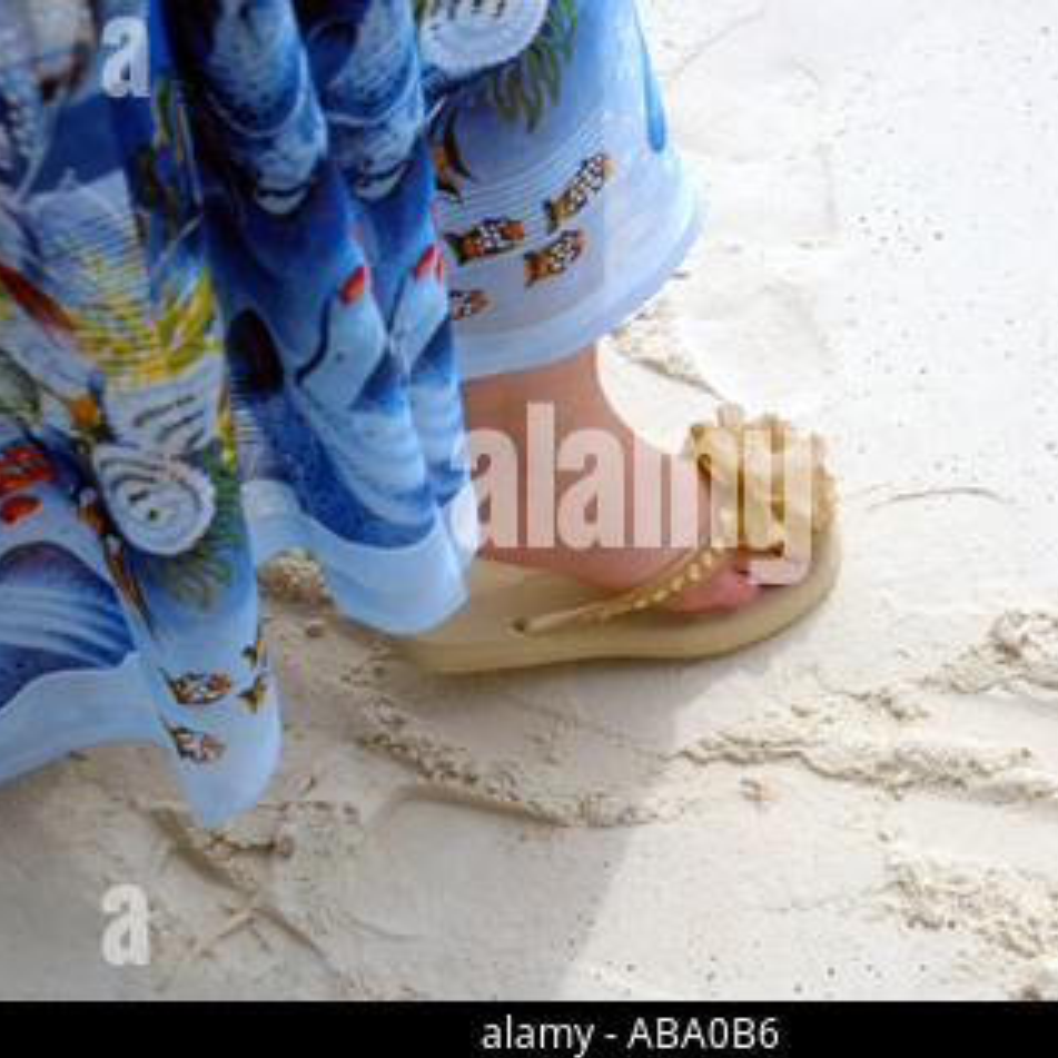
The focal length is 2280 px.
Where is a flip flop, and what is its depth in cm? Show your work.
Pixel: (639, 615)
Edge pixels: (415, 665), (832, 495)
Apparent span = √((832 − 415)² + (665 − 495)²) = 450 px
True span ≈ 20.0 cm
Depth = focal length × true span ÷ apparent span = 2280 × 20.0 ÷ 450 = 101.3 cm
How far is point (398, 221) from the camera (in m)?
0.778
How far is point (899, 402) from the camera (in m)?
1.119
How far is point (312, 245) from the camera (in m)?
0.749
